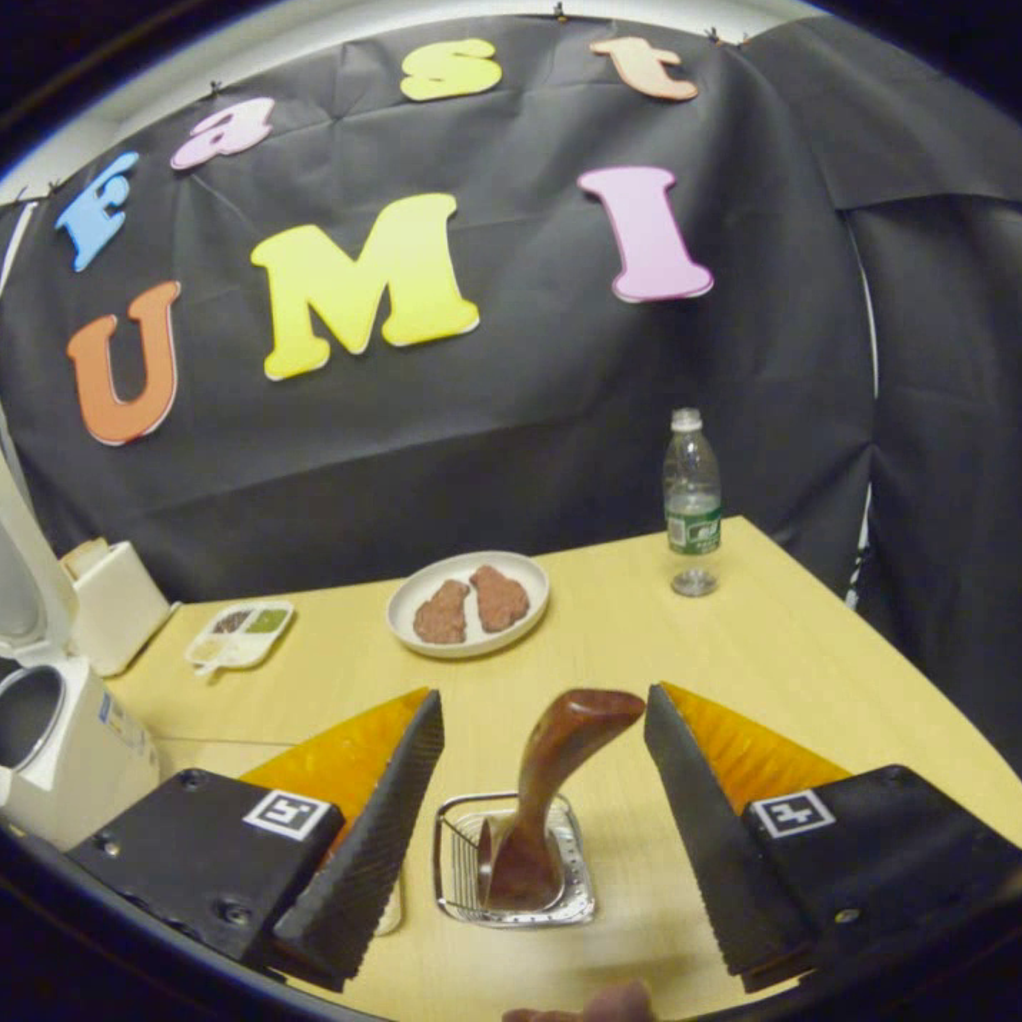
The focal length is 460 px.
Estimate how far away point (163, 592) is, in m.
0.656
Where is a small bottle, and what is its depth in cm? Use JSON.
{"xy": [692, 480], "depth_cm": 43.0}
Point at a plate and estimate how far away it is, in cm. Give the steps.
Location: (515, 566)
Edges: (387, 625), (548, 585)
Apparent size = √((548 - 387)² + (625 - 585)²) = 166 px
Real size ≈ 19.8 cm
Distance from the camera = focal length × real size / apparent size = 460 × 19.8 / 166 = 54.9 cm
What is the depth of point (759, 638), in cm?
39.5
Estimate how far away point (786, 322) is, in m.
0.645
